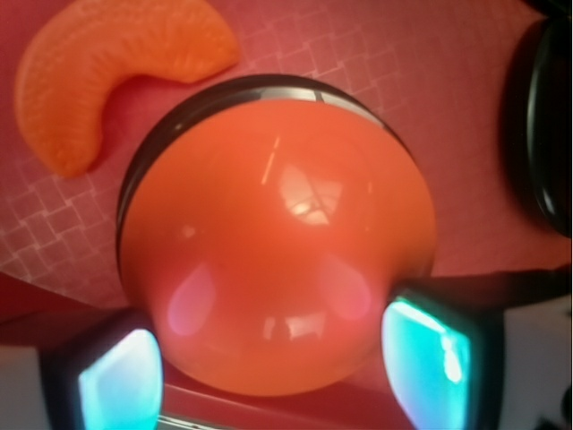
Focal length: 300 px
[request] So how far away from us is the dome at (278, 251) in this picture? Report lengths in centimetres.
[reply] 6
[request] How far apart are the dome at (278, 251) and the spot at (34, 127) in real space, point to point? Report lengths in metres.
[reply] 0.06
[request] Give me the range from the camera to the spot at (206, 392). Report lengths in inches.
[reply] 3
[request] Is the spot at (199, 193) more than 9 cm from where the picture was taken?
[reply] Nope.
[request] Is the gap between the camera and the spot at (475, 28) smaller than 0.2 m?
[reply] Yep.
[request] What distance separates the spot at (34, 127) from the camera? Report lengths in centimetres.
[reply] 6
